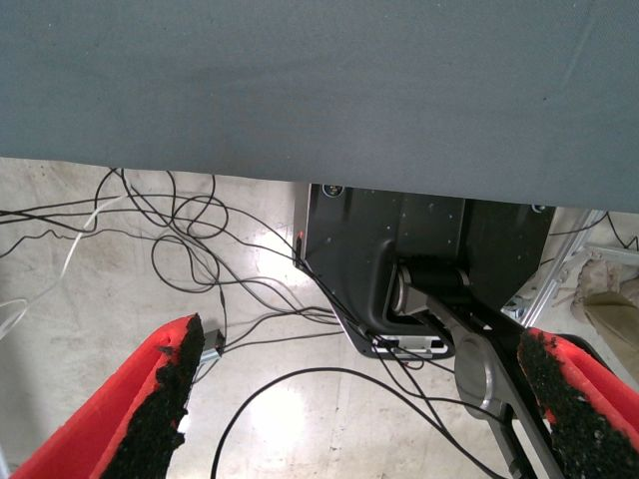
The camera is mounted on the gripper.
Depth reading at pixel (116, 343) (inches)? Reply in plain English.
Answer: Pixel (116, 343) appears at a camera distance of 59.5 inches.
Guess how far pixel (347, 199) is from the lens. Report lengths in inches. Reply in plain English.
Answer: The z-distance from the camera to pixel (347, 199) is 37.9 inches.
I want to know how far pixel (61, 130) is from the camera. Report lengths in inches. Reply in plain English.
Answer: Measured from the camera, pixel (61, 130) is 8.7 inches away.
